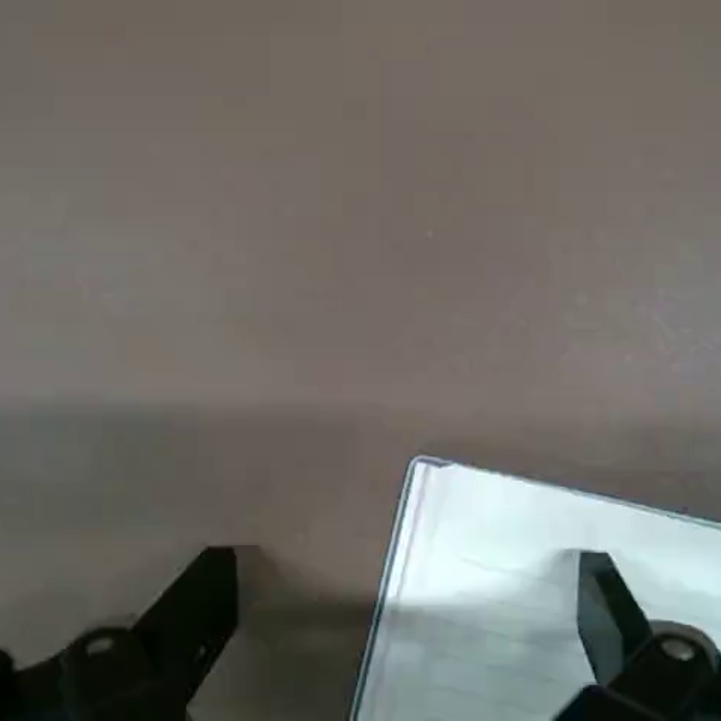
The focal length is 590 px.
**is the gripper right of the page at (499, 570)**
No

